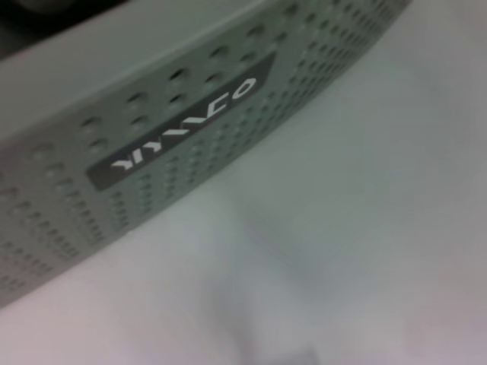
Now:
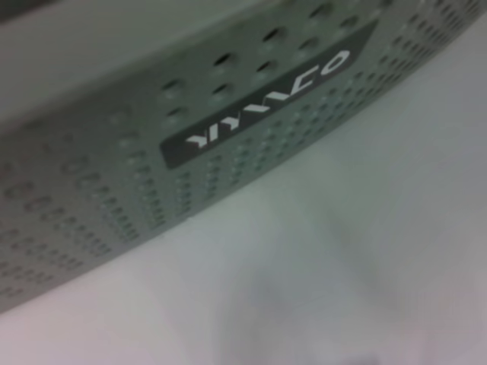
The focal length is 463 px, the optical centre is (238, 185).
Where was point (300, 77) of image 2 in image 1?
[213, 103]
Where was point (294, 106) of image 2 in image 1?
[214, 126]
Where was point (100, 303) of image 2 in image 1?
[45, 321]
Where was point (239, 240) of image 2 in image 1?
[179, 249]
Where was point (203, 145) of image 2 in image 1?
[129, 168]
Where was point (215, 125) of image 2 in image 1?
[138, 149]
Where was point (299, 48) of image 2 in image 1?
[205, 81]
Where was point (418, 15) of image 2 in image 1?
[315, 42]
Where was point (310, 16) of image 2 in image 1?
[209, 57]
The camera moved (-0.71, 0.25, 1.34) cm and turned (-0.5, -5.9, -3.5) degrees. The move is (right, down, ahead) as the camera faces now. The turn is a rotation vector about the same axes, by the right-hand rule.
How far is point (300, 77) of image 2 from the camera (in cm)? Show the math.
Same point in image 1: (213, 103)
Lens distortion: small
Without the rotation = (213, 103) rotated by (0.5, 5.9, 3.5) degrees = (266, 99)
Disparity in x = 266 - 300 = -34 px
Pixels from centre = 266 - 238 = 28 px
Depth = (focal length * move right - pixels from centre * move ahead) / disparity = (463 * (-0.71) - 28 * 1.34) / (-34) = (-328.73 - 37.52) / (-34) = -366.25 / (-34) = 10.8 cm
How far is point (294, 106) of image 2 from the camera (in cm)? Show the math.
Same point in image 1: (214, 126)
Lens distortion: small
Without the rotation = (214, 126) rotated by (0.5, 5.9, 3.5) degrees = (265, 122)
Disparity in x = 265 - 294 = -29 px
Pixels from centre = 265 - 238 = 27 px
Depth = (focal length * move right - pixels from centre * move ahead) / disparity = (463 * (-0.71) - 27 * 1.34) / (-29) = (-328.73 - 36.18) / (-29) = -364.91 / (-29) = 12.6 cm
